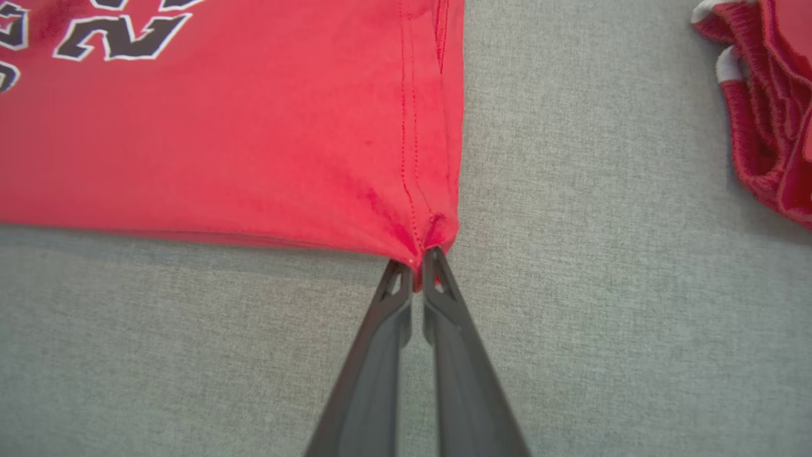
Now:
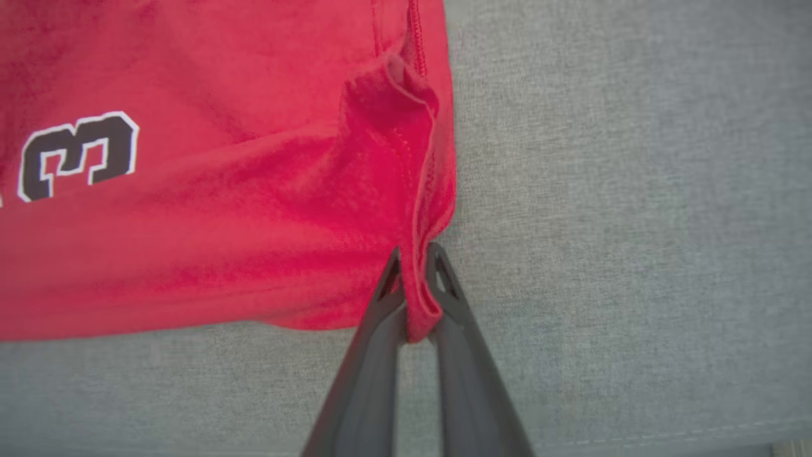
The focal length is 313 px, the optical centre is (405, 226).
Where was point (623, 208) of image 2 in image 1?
[625, 422]
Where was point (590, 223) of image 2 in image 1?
[596, 428]
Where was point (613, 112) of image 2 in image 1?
[638, 335]
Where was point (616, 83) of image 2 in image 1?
[646, 310]
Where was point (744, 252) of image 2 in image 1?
out of view
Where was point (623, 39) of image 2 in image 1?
[661, 272]
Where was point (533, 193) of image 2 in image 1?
[557, 389]
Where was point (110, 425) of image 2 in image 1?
out of view
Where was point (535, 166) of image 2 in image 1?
[564, 365]
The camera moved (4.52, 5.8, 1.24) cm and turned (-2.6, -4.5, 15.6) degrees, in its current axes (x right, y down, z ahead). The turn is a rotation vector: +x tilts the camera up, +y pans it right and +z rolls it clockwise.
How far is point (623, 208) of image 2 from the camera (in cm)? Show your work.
In image 1: (625, 422)
Lens distortion: small
Without the rotation = (625, 422) rotated by (2.6, 4.5, -15.6) degrees = (704, 343)
Shift in y = 343 − 208 = 135 px
Pixels from centre = 343 − 226 = 117 px
Depth = (focal length × move down − pixels from centre × move ahead) / shift = (313 × 5.8 − 117 × 1.24) / 135 = (1815.4 − 145.08) / 135 = 1670.32 / 135 = 12.4 cm
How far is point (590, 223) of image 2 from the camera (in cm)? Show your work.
In image 1: (596, 428)
Lens distortion: small
Without the rotation = (596, 428) rotated by (2.6, 4.5, -15.6) degrees = (674, 356)
Shift in y = 356 − 223 = 133 px
Pixels from centre = 356 − 226 = 130 px
Depth = (focal length × move down − pixels from centre × move ahead) / shift = (313 × 5.8 − 130 × 1.24) / 133 = (1815.4 − 161.2) / 133 = 1654.2 / 133 = 12.4 cm
